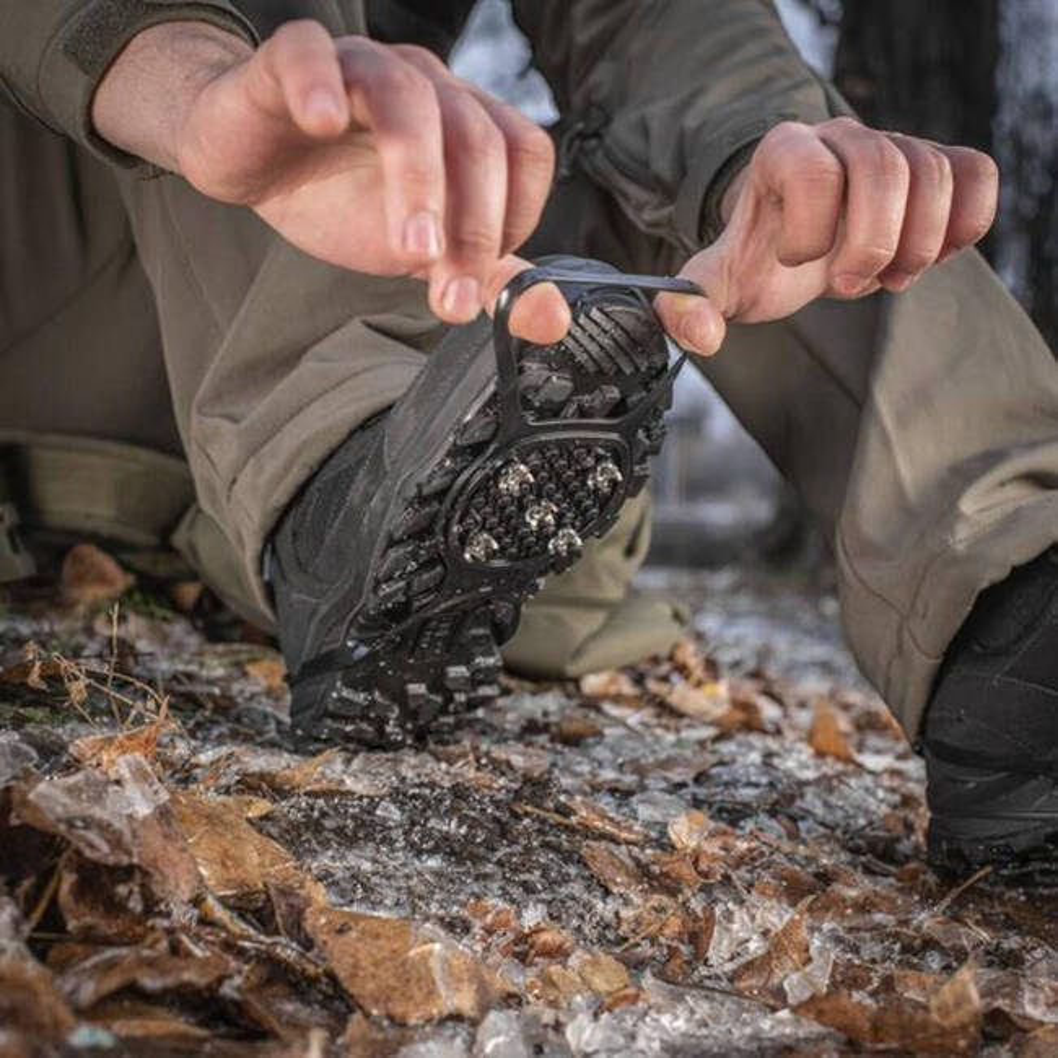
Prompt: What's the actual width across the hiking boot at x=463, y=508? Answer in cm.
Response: 11

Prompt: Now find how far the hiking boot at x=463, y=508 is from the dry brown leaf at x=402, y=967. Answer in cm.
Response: 23

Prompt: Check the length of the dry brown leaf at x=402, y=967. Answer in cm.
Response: 8

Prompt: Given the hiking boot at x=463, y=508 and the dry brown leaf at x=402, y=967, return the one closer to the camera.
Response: dry brown leaf

